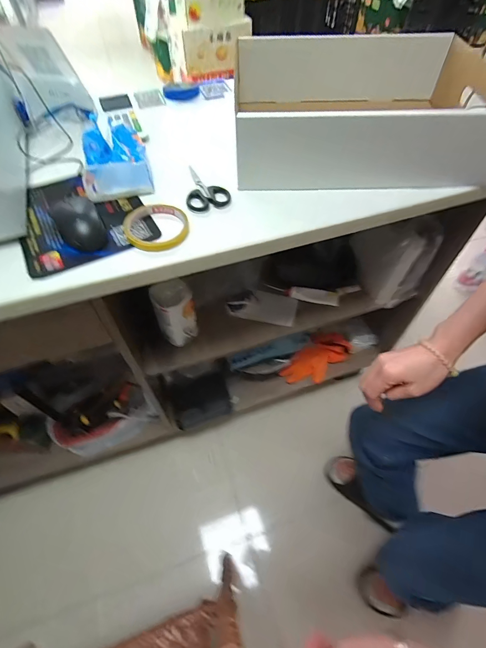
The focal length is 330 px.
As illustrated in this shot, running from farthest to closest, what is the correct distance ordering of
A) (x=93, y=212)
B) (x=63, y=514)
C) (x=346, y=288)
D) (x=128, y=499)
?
(x=128, y=499), (x=63, y=514), (x=346, y=288), (x=93, y=212)

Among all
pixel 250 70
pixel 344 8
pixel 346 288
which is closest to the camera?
pixel 250 70

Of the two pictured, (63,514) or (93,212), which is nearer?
(93,212)

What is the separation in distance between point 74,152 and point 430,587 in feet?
2.888

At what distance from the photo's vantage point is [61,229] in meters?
0.446

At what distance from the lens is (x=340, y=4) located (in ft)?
6.259

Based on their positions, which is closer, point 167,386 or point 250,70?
point 250,70

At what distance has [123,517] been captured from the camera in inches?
41.81

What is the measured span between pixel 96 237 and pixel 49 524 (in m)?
0.934

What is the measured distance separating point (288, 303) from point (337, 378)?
38.7cm

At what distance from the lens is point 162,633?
1.655 feet

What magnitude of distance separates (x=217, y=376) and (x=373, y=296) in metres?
0.479

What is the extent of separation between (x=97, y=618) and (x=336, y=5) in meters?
2.920

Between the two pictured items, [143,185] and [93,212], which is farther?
[143,185]

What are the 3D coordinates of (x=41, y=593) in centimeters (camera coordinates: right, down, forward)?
(-51.1, 68.6, 84.7)

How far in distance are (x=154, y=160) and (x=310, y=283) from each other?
18.33 inches

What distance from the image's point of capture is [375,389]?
0.437m

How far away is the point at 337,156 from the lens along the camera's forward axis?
0.486 metres

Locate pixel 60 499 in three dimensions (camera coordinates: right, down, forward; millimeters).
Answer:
(-555, 533, 1011)

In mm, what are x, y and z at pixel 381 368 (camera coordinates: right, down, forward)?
(182, 58, 437)

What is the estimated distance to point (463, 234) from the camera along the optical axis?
0.696 metres

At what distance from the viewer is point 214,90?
2.344 ft

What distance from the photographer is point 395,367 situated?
420mm
